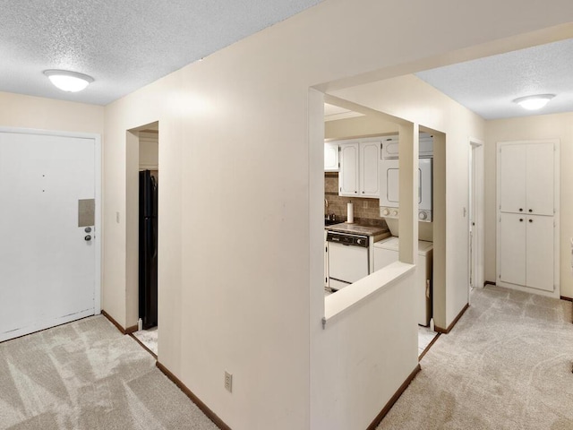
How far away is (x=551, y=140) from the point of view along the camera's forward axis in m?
4.22

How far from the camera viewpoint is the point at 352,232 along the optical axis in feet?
13.7

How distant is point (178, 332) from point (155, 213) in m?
1.46

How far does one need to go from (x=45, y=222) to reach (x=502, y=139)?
5683 mm

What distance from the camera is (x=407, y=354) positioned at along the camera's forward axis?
2.59 meters

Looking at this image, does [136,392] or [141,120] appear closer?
[136,392]

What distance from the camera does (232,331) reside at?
205 cm

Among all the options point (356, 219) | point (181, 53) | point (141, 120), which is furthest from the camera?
point (356, 219)

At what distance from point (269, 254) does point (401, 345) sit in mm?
1381

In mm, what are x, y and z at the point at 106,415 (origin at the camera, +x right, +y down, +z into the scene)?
(-1203, 1335, 2225)

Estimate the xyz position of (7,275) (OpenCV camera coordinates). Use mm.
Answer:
(-2696, 584, 3225)

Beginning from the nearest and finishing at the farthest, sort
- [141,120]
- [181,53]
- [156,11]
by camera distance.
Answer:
1. [156,11]
2. [181,53]
3. [141,120]

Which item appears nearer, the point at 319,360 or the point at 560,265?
the point at 319,360

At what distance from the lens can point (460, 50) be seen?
48.9 inches

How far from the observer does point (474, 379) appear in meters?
2.64

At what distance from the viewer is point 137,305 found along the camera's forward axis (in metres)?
3.48

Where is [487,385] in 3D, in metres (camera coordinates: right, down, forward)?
(1.54, 1.31, 2.56)

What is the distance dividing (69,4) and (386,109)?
1.82 meters

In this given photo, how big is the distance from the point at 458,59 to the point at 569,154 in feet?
12.9

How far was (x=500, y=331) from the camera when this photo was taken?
344cm

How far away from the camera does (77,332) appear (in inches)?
133

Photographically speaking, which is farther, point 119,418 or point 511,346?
point 511,346

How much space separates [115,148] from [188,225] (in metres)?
1.72
